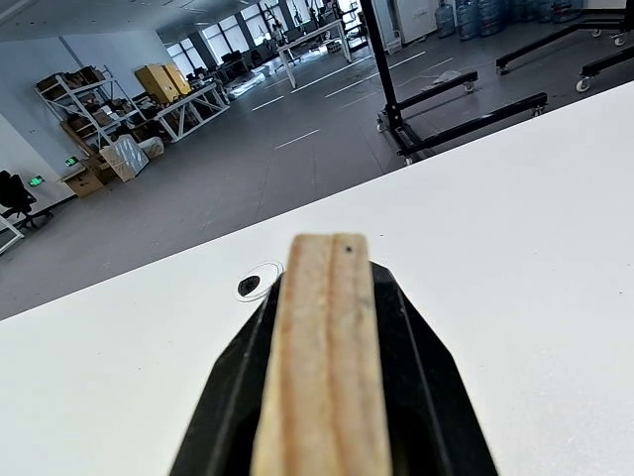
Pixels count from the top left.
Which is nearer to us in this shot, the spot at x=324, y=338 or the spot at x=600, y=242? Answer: spot at x=324, y=338
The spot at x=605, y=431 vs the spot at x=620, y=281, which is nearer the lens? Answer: spot at x=605, y=431
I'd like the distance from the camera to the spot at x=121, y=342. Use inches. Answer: 13.7
